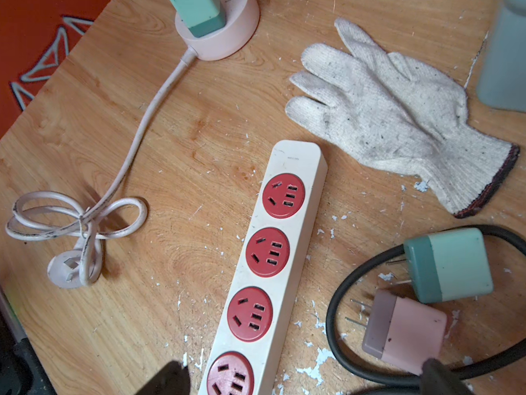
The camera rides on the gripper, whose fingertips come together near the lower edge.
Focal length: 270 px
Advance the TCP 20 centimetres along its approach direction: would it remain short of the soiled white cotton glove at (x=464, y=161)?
no

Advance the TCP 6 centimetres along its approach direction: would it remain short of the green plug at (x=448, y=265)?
yes

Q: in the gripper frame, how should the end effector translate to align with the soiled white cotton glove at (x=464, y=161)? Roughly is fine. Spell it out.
right by twelve centimetres and up by three centimetres

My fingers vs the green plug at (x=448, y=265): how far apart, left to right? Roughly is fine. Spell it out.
right by nine centimetres

